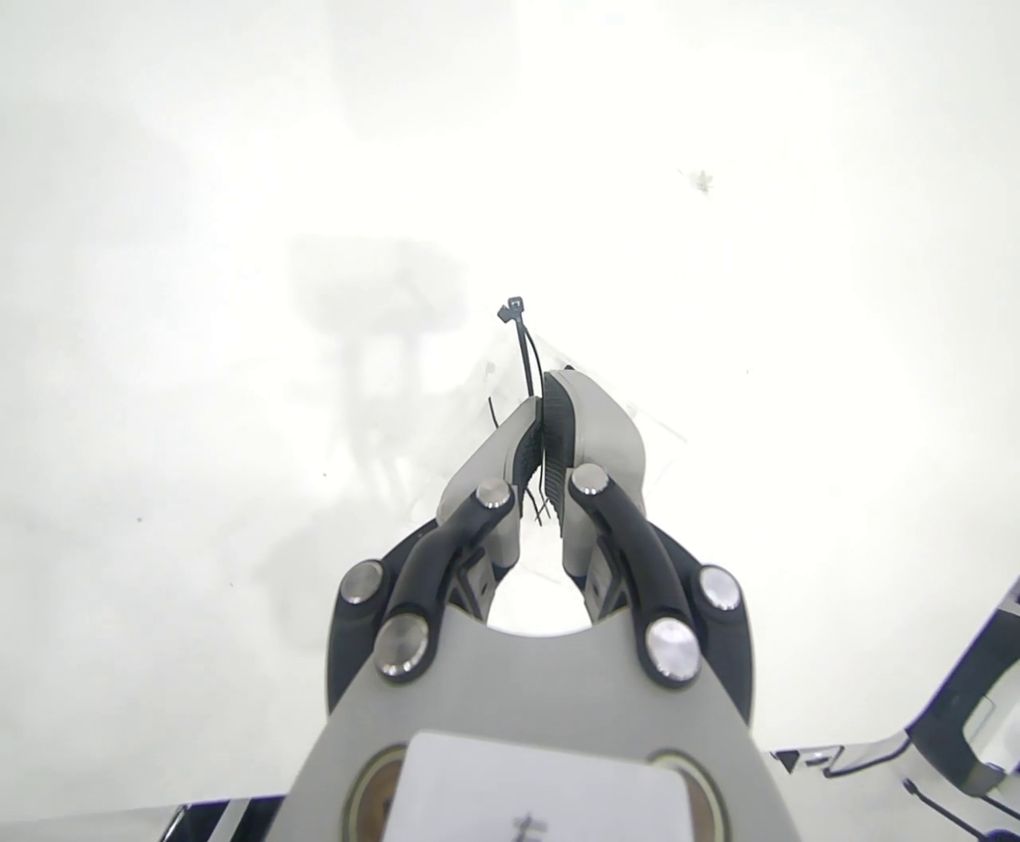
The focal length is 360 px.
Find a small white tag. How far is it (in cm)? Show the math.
Location: (462, 788)
Edges: (398, 786), (684, 786)
Apparent size = 684 - 398 = 286 px
True size ~ 3.6 cm
Distance from the camera = focal length * true size / apparent size = 360 * 3.6 / 286 = 4.5 cm
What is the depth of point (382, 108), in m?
0.138
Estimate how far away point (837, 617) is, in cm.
30.0
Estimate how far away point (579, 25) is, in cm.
14.3
